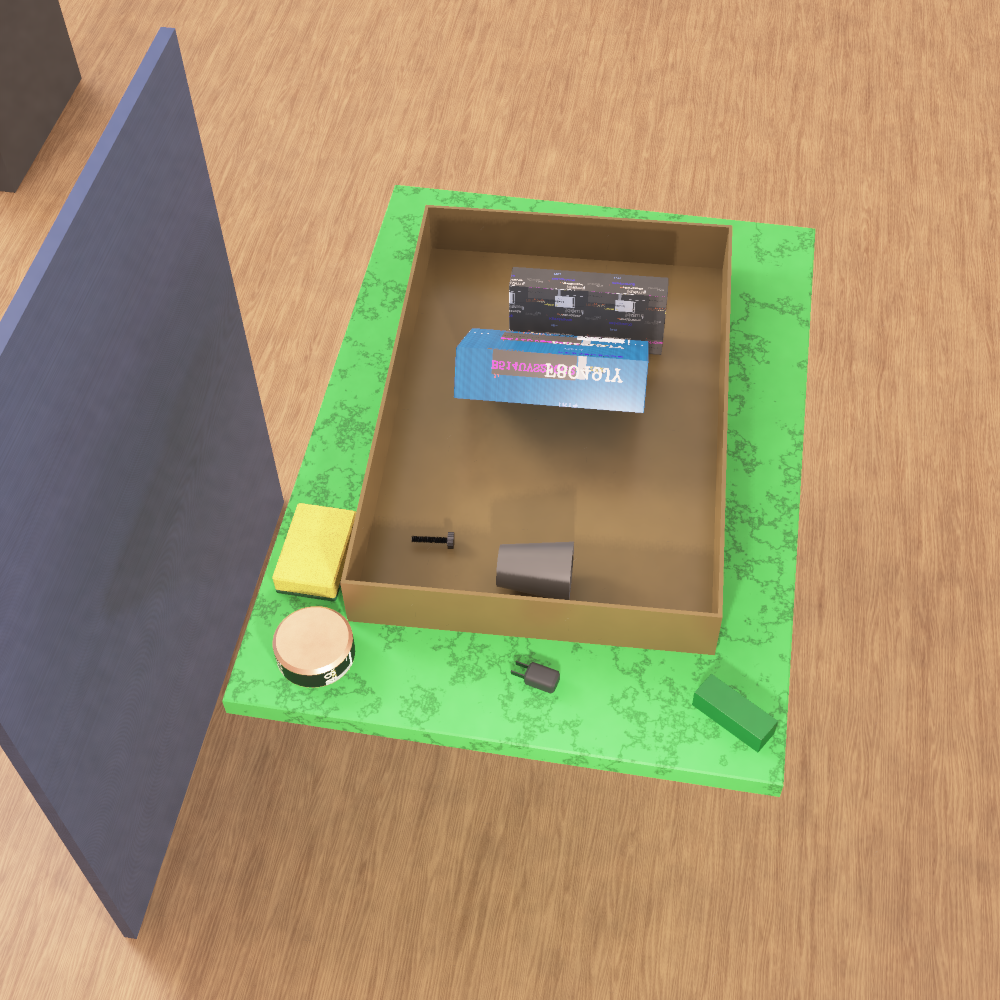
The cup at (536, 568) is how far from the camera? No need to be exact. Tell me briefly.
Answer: 1.5m, roughly.
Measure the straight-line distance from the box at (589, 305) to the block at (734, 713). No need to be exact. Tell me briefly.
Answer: roughly 0.6m
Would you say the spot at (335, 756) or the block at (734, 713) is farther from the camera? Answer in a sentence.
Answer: The spot at (335, 756) is farther.
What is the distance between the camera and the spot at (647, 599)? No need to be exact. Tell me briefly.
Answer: Roughly 1.5m from the viewpoint.
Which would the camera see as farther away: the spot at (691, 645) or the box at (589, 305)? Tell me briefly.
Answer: Looks like the box at (589, 305).
